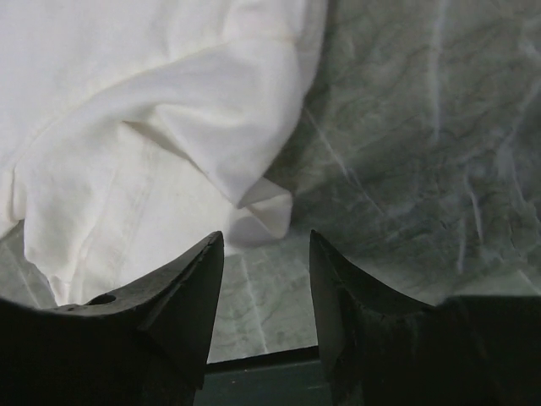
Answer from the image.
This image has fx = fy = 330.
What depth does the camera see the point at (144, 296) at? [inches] 3.2
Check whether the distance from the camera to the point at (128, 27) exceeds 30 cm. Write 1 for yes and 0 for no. 0
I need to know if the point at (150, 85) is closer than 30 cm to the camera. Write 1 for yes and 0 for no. 1
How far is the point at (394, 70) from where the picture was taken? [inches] 4.4
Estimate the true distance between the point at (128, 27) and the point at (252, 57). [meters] 0.064
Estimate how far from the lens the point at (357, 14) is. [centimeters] 10.9
